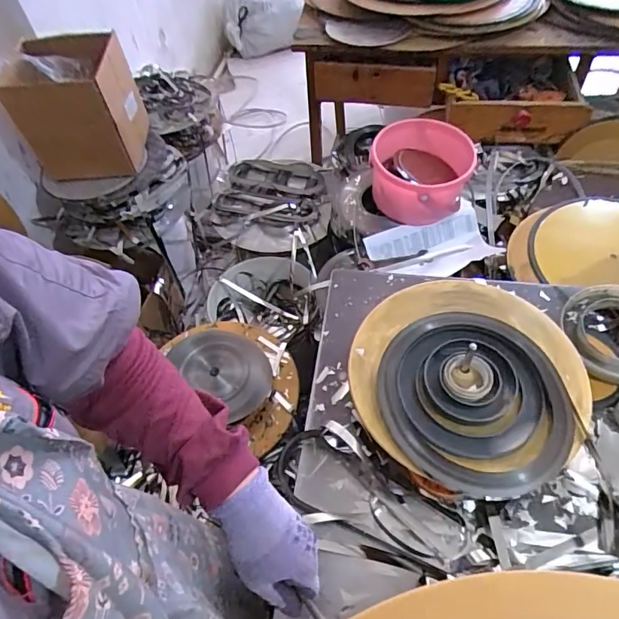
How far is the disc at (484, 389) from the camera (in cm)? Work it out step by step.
Edge pixels: (349, 389), (590, 389)
Real size ~ 30.4 cm
Size in the image = 590 - 349 = 241 px
Focal length ~ 460 px
Distance = focal length * real size / size in the image = 460 * 30.4 / 241 = 58.0 cm
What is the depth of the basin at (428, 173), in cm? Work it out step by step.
Edge pixels: (369, 162), (477, 162)
Real size ~ 23.2 cm
Size in the image = 477 - 369 = 108 px
Distance = focal length * real size / size in the image = 460 * 23.2 / 108 = 98.8 cm
